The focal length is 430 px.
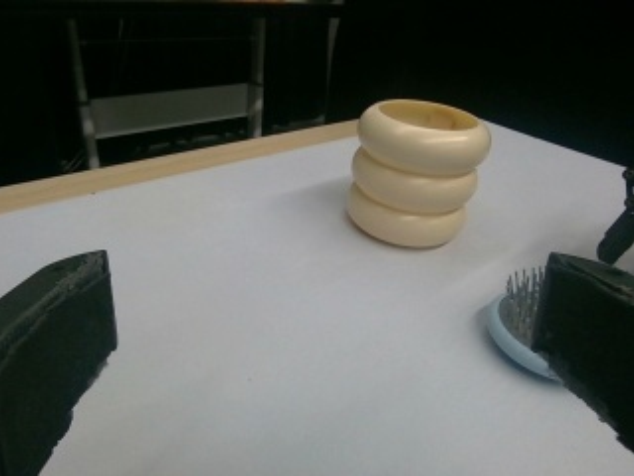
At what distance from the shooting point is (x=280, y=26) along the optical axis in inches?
85.21

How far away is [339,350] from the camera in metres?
0.260

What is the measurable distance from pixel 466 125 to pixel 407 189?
0.078 metres

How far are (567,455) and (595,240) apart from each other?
25.5 cm

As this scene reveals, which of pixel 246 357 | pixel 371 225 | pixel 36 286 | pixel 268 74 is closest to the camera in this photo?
pixel 36 286

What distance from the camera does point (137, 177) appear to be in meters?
0.431

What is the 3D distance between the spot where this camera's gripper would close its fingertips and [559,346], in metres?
0.055

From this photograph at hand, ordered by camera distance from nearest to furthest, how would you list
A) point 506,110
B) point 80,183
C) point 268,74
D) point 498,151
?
1. point 80,183
2. point 498,151
3. point 506,110
4. point 268,74

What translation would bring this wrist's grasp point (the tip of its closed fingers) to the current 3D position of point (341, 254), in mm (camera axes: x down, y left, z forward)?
(6, -18, 230)

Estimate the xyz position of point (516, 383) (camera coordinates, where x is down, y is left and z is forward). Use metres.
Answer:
(0.084, -0.115, 0.257)

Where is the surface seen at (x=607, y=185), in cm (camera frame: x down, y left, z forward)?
(-6.2, -34.0, 52.8)

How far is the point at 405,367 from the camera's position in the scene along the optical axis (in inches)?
10.05

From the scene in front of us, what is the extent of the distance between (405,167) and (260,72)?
1.653m

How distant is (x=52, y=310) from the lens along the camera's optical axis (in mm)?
63

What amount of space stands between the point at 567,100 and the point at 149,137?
5.447 ft

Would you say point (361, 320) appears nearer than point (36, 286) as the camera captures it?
No

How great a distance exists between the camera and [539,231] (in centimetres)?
41.7

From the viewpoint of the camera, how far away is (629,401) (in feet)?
0.237

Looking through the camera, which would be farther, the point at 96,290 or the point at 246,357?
the point at 246,357

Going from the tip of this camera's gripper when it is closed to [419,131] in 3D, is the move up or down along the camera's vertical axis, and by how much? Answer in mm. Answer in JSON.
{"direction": "up", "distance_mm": 83}

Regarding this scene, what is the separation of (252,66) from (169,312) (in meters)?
1.734

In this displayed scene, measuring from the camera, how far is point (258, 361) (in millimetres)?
245

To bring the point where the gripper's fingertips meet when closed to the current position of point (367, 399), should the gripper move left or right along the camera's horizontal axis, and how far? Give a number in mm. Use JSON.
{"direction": "right", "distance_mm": 26}

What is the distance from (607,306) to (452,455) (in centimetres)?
16.9

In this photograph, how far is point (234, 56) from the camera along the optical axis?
1.820 metres

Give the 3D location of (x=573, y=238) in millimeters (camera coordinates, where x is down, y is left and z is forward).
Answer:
(1, -235, 412)

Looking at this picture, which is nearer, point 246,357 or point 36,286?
point 36,286
